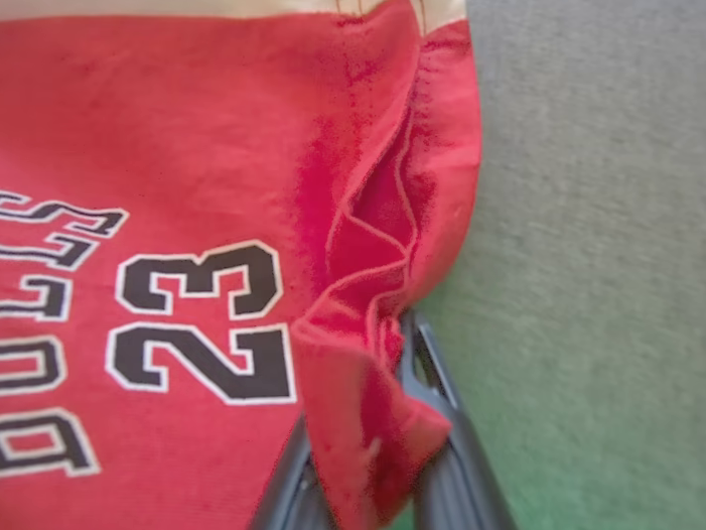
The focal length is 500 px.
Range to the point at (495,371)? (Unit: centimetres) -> 10.7 cm
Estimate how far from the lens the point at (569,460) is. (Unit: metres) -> 0.099 m
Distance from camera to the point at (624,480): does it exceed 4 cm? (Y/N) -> Y
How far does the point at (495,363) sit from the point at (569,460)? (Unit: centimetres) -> 2.5 cm
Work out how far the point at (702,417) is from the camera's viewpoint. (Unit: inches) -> 3.9 in
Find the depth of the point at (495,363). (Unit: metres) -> 0.108 m
